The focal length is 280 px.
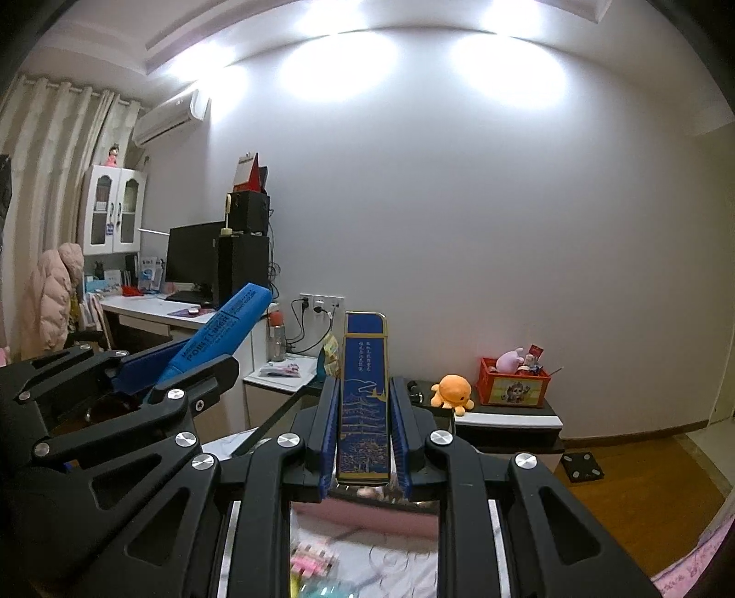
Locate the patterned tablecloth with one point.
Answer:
(394,565)

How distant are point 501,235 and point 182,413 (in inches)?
54.75

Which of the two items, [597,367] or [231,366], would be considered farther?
[597,367]

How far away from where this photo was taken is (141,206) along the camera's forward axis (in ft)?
5.519

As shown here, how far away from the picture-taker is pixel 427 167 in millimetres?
1211

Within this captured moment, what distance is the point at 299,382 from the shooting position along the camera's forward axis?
47.54 inches

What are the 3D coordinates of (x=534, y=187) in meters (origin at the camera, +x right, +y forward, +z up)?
(0.855, 1.104, 0.628)

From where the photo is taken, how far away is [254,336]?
4.220ft

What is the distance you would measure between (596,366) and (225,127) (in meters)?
2.702

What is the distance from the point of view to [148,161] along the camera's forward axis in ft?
5.331

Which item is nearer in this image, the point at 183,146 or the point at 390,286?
the point at 390,286

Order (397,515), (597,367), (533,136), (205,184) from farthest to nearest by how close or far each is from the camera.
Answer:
(205,184) > (597,367) > (533,136) > (397,515)

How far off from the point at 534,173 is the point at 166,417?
1.561 metres

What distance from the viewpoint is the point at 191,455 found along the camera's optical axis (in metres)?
0.063

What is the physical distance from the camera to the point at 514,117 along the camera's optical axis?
1.045 metres

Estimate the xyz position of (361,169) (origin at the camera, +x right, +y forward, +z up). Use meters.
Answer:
(-0.002, 1.285, 0.725)

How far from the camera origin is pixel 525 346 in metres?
1.250

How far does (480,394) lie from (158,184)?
2.597 m
